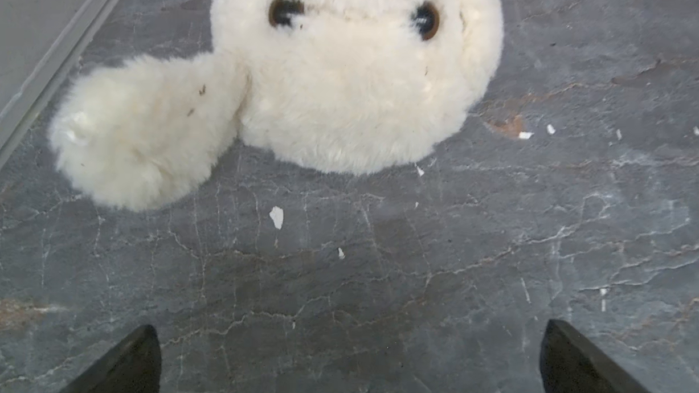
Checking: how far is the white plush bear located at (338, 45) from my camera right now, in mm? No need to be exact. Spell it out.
One hundred thirty-eight millimetres.

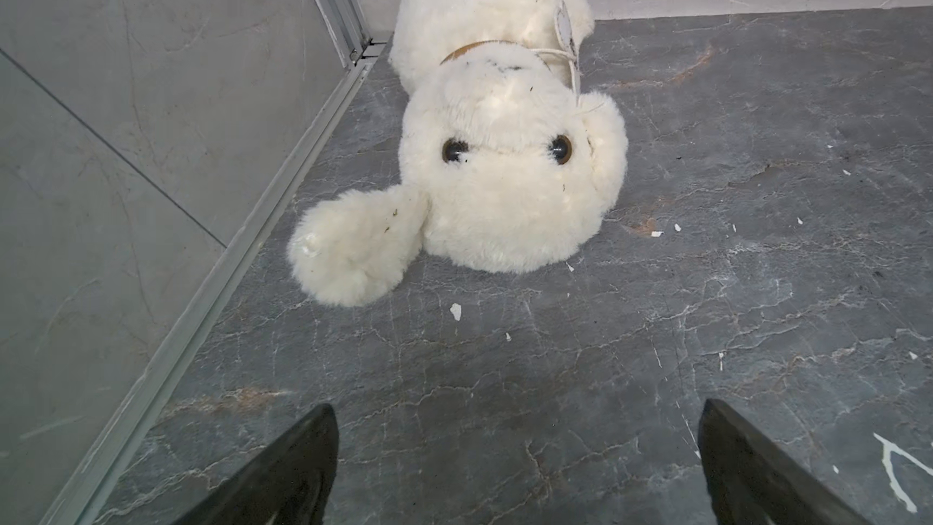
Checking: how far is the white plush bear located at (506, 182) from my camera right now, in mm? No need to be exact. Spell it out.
One hundred seventy-five millimetres.

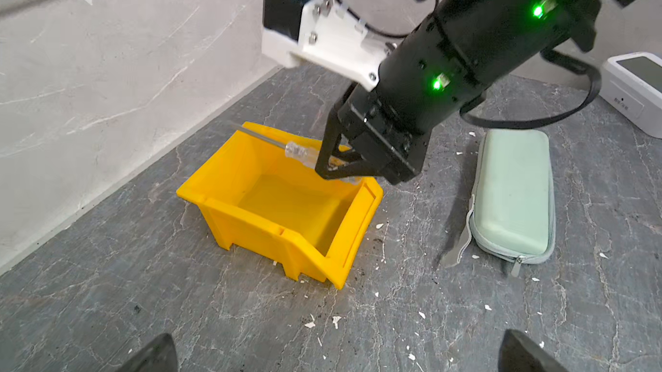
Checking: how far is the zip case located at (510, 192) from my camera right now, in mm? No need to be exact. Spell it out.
Three hundred fifty-eight millimetres.

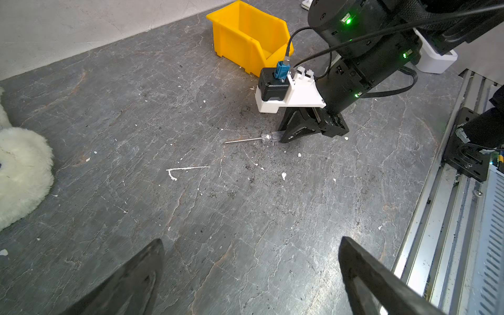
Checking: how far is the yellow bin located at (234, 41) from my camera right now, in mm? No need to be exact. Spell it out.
Three hundred ninety-five millimetres.

